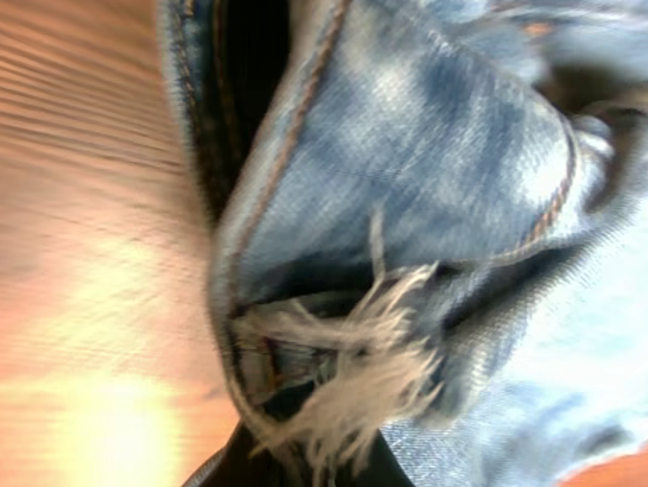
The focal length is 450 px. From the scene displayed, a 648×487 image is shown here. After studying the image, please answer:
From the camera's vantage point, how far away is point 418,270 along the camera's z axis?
0.17 m

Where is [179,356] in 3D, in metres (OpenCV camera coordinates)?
(-0.062, 0.048, 0.191)

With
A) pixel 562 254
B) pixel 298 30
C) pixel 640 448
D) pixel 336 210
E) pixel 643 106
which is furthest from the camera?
pixel 640 448

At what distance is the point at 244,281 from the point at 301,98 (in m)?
0.06

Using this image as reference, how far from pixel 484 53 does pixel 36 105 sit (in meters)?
0.14

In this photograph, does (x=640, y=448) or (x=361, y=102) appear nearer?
(x=361, y=102)

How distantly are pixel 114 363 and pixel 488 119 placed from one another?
0.17 meters

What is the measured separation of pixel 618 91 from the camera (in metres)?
0.17

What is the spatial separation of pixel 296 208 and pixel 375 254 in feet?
0.11

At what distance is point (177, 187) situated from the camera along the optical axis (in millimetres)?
150

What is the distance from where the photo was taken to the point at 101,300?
0.543 ft

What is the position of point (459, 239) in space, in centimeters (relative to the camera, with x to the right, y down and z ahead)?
(4.8, -0.1, 16.3)

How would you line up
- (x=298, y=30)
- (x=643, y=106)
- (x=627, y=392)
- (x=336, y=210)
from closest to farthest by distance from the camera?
(x=298, y=30), (x=336, y=210), (x=643, y=106), (x=627, y=392)

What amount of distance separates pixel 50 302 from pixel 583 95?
8.23 inches

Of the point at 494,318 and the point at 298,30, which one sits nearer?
the point at 298,30

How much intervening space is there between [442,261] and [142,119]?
11.2 cm

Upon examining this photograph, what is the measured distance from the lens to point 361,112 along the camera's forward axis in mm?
133

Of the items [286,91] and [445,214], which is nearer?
[286,91]

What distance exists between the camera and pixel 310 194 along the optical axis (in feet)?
0.46

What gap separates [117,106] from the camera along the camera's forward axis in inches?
5.18

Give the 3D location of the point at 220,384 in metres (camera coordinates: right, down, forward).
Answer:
(-0.047, 0.065, 0.206)

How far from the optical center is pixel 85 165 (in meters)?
0.14

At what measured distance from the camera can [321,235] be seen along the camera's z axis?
0.492 ft
